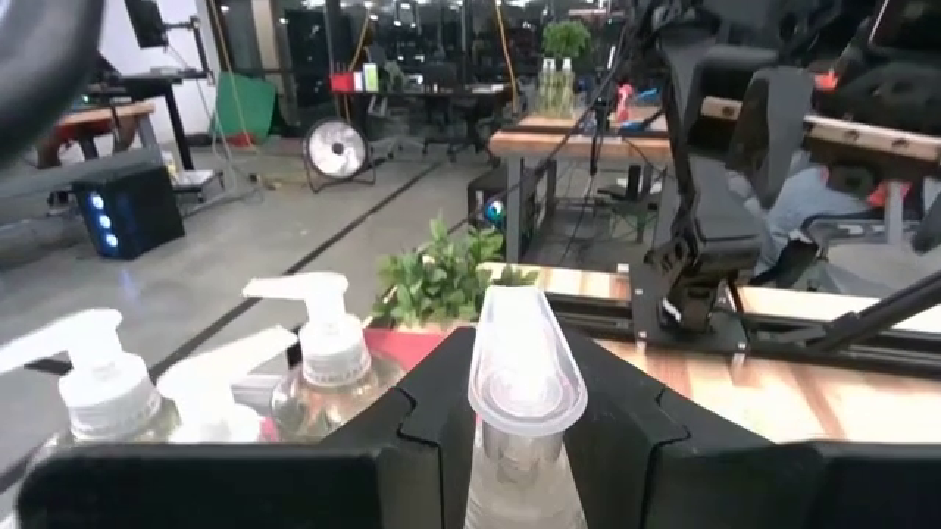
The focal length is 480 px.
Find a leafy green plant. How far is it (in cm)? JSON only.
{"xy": [435, 278], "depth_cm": 45.3}
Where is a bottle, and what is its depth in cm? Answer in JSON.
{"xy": [527, 391], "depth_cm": 8.2}
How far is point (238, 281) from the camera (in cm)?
250.7
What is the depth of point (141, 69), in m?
3.557
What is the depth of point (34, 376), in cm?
192.1
